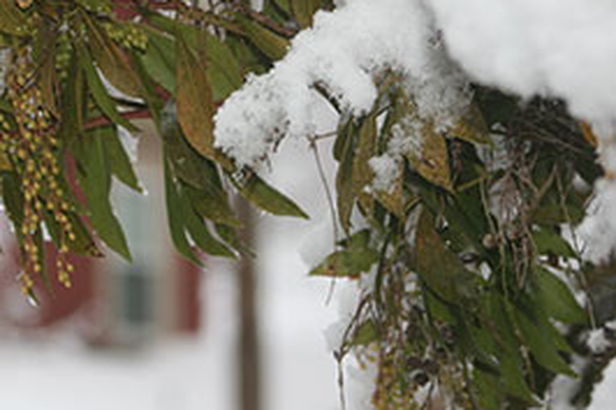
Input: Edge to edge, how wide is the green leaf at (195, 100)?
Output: 1.7cm or so.
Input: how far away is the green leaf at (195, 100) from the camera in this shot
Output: Around 89.2cm.
